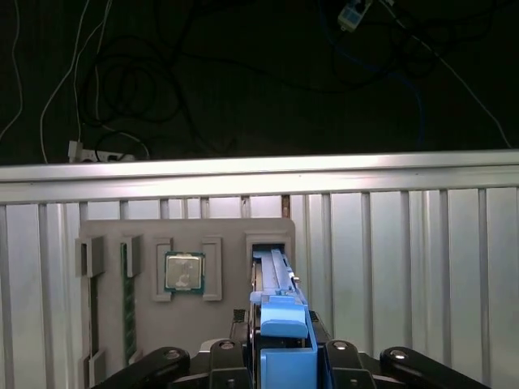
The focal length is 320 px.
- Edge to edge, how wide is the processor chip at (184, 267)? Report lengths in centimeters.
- 3.4 centimeters
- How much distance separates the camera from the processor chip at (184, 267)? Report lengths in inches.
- 11.6 inches
